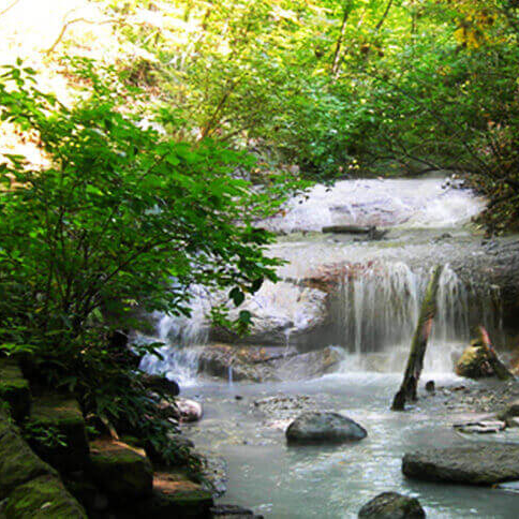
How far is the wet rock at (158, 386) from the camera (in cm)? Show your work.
Opposite edges: (142, 377), (180, 392)
Physical span ≈ 41.2 cm
Span in the image = √((180 - 142)² + (392 - 377)²) = 41 px
Focal length ≈ 680 px
Depth = focal length · physical span / span in the image = 680 · 41.2 / 41 = 683.3 cm
